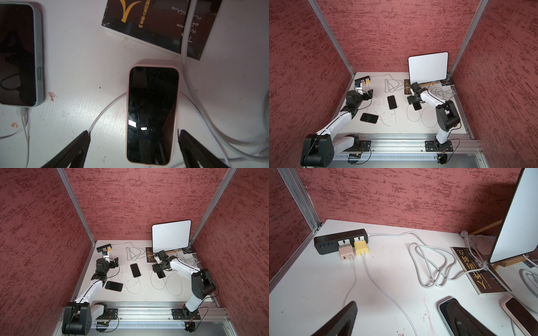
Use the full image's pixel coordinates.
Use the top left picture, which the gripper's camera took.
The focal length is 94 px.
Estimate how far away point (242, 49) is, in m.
0.14
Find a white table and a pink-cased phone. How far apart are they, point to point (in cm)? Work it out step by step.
White table: pixel (81, 70), depth ≈ 15.3 cm
Pink-cased phone: pixel (152, 115), depth ≈ 14.1 cm
Difference in the image plane ≈ 13.0 cm
Depth difference = 15.3 − 14.1 = 1.2 cm
Total distance = √(difference in the image plane² + depth difference²) = √(13.0² + 1.2²) = 13.1 cm
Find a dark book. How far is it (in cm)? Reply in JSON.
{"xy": [152, 22], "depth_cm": 12.9}
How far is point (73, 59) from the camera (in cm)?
15.3
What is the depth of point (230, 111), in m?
0.14
